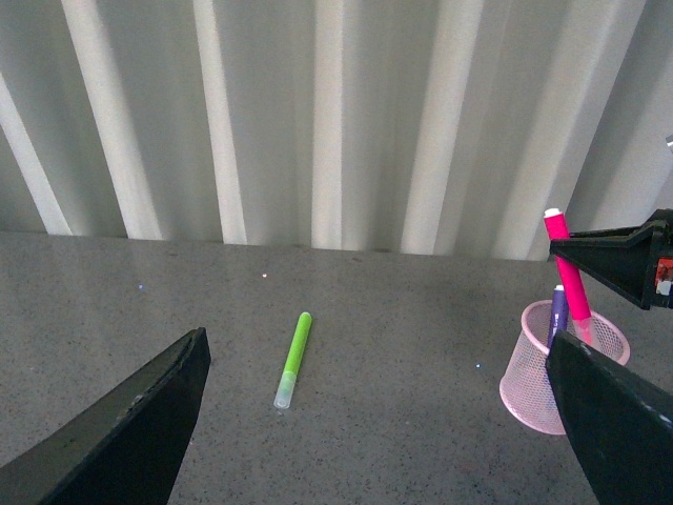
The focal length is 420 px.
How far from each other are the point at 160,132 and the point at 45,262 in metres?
0.259

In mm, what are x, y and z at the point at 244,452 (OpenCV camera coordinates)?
(-82, 173, 372)

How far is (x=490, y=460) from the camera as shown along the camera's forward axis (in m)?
0.375

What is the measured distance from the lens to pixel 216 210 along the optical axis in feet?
2.250

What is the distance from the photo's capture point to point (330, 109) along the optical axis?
548mm

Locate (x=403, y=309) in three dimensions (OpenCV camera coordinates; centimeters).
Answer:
(8.8, 6.8, 55.3)

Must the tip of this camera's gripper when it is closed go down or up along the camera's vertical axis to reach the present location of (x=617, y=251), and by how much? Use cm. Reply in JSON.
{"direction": "up", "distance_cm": 2.5}

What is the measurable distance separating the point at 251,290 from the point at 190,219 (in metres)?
0.217

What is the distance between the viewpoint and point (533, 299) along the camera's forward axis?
585 millimetres

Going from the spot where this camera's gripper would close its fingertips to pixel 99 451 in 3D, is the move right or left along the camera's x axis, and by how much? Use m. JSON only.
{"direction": "left", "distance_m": 0.044}

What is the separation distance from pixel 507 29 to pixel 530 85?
0.286ft

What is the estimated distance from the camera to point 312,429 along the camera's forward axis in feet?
1.296

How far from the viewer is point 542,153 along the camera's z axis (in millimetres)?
591

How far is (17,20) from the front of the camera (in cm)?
52.3

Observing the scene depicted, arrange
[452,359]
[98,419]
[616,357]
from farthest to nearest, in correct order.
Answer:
[452,359] → [616,357] → [98,419]

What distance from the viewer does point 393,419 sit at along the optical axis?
40.8 cm

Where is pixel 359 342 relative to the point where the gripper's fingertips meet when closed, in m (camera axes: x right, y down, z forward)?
(0.018, 0.079, 0.396)

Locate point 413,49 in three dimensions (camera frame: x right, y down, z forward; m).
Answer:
(0.101, -0.270, 0.541)

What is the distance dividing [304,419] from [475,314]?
273mm

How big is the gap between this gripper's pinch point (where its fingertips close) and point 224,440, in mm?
334

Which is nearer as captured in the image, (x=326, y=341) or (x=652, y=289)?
(x=652, y=289)

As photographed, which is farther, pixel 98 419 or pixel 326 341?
pixel 326 341

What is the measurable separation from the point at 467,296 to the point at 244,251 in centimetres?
34.1

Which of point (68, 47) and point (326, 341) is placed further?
point (68, 47)

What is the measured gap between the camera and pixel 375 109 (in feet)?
1.876

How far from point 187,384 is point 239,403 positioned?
14.01 inches

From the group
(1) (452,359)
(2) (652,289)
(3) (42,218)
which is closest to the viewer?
(2) (652,289)
